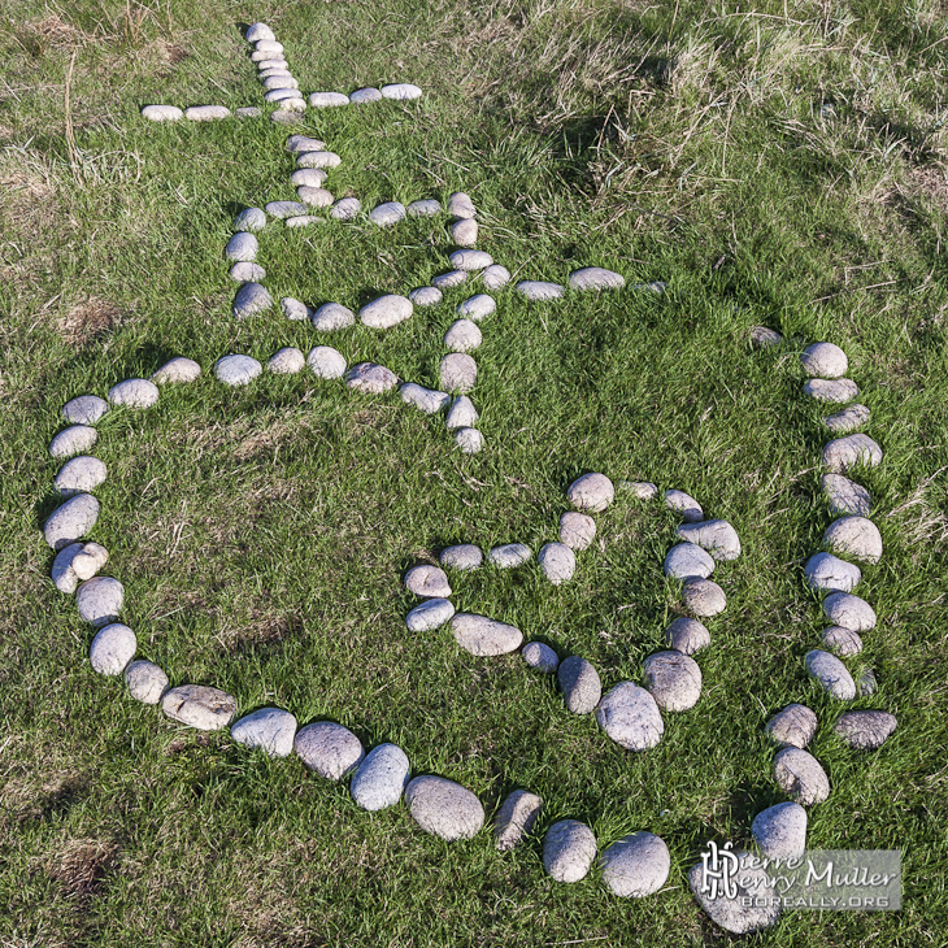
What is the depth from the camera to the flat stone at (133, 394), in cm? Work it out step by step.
Edge pixels: (107, 394), (158, 394)
Actual size parallel to the image plane ≈ 16.8 cm
Size in the image = 158 - 107 = 51 px
Focal length ≈ 860 px
Depth = focal length * actual size / size in the image = 860 * 16.8 / 51 = 283.3 cm
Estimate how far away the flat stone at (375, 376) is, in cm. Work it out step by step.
Edge pixels: (349, 370), (395, 385)
Actual size parallel to the image plane ≈ 16.7 cm
Size in the image = sqrt((395 - 349)^2 + (385 - 370)^2) = 48 px
Depth = focal length * actual size / size in the image = 860 * 16.7 / 48 = 299.2 cm
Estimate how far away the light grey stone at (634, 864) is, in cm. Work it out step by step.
Edge pixels: (599, 861), (670, 861)
Actual size parallel to the image plane ≈ 15.8 cm
Size in the image = 670 - 599 = 71 px
Depth = focal length * actual size / size in the image = 860 * 15.8 / 71 = 191.4 cm
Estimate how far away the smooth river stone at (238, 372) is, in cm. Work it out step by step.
Edge pixels: (214, 370), (262, 370)
Actual size parallel to the image plane ≈ 16.3 cm
Size in the image = 262 - 214 = 48 px
Depth = focal length * actual size / size in the image = 860 * 16.3 / 48 = 292.0 cm
